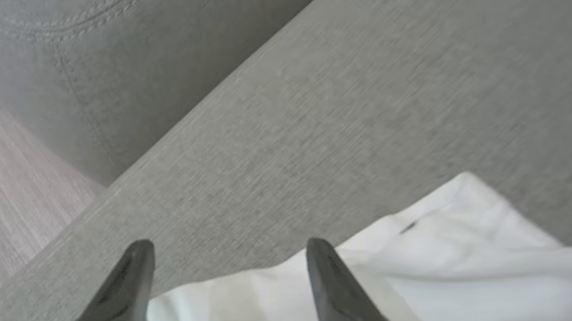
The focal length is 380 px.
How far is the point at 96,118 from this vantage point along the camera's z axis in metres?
0.274

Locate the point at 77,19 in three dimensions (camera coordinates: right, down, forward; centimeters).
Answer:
(-13.2, -9.1, 24.0)

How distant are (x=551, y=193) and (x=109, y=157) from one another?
294 millimetres

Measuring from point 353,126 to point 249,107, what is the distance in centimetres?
5.1

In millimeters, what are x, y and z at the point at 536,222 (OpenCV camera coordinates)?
(86, 22, 143)

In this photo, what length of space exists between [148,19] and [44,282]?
0.180 metres

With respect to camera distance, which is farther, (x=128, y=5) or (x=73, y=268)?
(x=128, y=5)

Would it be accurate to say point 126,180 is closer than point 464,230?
No

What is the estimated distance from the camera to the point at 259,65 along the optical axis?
0.201m

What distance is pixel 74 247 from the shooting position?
166mm

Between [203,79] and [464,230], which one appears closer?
[464,230]

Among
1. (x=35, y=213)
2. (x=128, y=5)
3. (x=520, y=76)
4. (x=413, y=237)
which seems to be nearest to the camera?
(x=413, y=237)

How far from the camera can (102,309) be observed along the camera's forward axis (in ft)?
0.232

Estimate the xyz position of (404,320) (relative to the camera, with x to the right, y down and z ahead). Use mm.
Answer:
(39, 53, 126)

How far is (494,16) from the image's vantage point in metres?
0.185

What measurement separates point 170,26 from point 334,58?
13.5 cm

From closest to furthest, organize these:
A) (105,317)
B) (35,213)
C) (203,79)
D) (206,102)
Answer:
(105,317)
(206,102)
(203,79)
(35,213)

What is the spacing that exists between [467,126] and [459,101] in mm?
11

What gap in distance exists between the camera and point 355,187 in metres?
0.153

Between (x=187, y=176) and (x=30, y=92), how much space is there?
175 millimetres

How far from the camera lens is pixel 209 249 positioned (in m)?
0.148

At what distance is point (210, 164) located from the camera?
173 millimetres

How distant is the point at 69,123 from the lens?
274mm
